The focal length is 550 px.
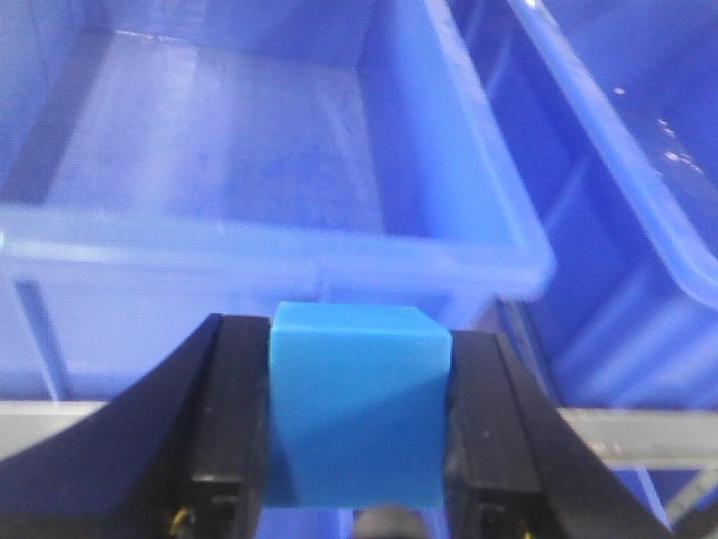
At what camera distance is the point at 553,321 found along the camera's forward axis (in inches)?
16.86

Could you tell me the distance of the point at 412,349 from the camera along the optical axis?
0.329 feet

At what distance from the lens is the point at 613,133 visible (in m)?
0.37

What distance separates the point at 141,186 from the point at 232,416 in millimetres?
423

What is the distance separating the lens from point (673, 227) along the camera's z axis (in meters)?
0.31

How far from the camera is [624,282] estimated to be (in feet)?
1.15

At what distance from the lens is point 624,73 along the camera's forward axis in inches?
27.74

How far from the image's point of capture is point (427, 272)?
0.832 feet

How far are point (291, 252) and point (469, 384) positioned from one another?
0.500ft

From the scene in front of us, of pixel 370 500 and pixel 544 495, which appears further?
pixel 370 500

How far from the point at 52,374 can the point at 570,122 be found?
37.8 cm

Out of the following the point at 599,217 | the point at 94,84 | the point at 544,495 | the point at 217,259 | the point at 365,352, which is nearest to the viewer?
the point at 544,495

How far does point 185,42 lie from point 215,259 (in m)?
0.49

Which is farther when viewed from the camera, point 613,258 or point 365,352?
point 613,258

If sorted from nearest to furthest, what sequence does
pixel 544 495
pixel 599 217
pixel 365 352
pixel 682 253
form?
1. pixel 544 495
2. pixel 365 352
3. pixel 682 253
4. pixel 599 217

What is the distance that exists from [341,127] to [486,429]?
0.53m

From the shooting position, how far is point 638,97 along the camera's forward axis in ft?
2.39

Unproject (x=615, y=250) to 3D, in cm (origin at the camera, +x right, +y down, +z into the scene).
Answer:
(17.2, 0.4, 35.9)

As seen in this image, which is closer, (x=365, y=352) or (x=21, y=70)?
(x=365, y=352)

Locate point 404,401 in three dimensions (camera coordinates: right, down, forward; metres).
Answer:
(0.011, 0.029, 0.103)

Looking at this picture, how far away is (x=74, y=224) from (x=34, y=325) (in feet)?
0.27

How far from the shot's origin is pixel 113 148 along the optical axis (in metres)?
0.49

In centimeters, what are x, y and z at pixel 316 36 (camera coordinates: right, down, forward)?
(-3.3, -23.9, 64.3)
